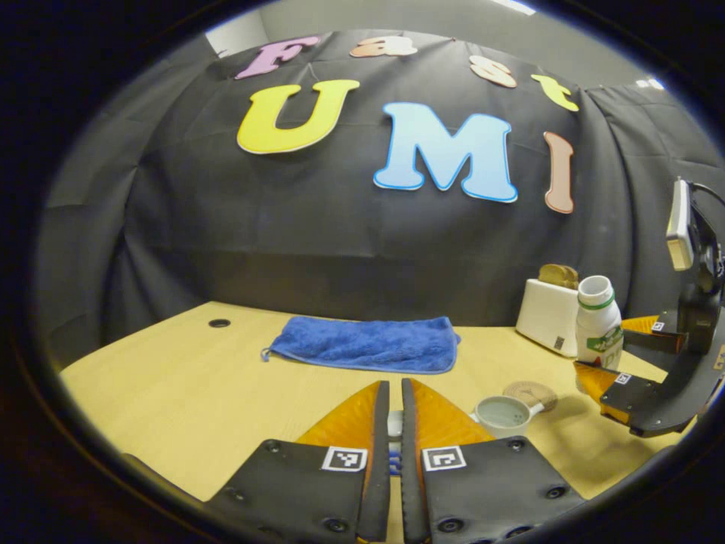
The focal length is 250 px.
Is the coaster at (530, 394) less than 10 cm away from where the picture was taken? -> nope
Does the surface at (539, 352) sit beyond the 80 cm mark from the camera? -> nope
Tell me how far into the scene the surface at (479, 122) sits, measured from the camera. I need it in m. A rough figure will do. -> 0.53 m
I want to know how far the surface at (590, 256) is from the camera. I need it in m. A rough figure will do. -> 0.54 m
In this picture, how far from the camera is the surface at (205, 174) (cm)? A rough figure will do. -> 56 cm
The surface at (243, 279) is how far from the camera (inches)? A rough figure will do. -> 25 in
